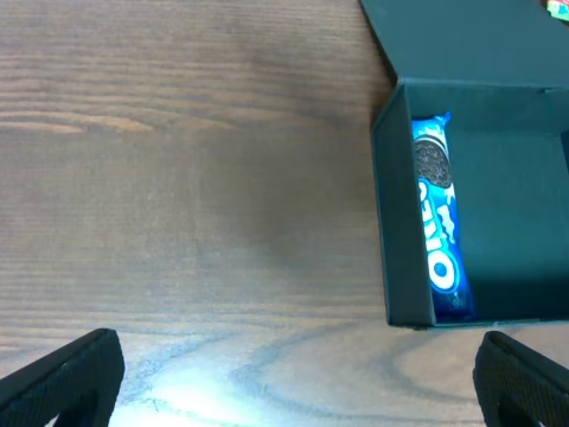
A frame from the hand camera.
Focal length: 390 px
pixel [344, 128] vs the Oreo packet at [439, 220] farther: pixel [344, 128]
pixel [283, 354] range from camera: 31.2 centimeters
pixel [422, 408] to pixel [80, 380] depth separation: 22.9 centimeters
range to pixel [140, 257]: 32.2 centimeters
pixel [530, 222] depth value: 35.2 centimeters
depth reading for pixel [500, 132]: 37.0 centimeters
point-to-point distance the Oreo packet at [439, 220]–pixel [283, 354]: 16.6 centimeters
3D dist pixel [500, 132] to pixel [344, 128]: 15.6 centimeters
